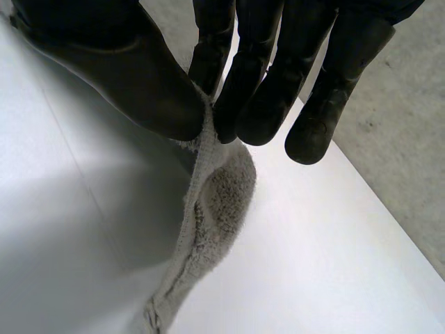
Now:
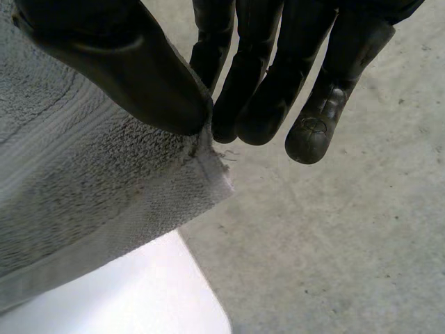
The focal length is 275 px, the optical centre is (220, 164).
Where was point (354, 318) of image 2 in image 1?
out of view
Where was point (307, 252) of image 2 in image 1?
out of view
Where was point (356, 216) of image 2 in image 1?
out of view
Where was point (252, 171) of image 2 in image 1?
out of view
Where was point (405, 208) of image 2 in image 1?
out of view
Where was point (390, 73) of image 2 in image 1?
out of view
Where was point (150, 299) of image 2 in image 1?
[402, 295]
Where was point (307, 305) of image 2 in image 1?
out of view
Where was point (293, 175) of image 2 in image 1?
out of view
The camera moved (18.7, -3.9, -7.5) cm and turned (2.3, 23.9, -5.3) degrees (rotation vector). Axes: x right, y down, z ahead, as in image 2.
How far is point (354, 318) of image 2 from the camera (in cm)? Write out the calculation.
Same point in image 1: out of view, so can't triangulate
Estimated depth ≈ 62.5 cm
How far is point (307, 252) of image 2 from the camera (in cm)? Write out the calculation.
Same point in image 1: out of view, so can't triangulate
Estimated depth ≈ 63.9 cm
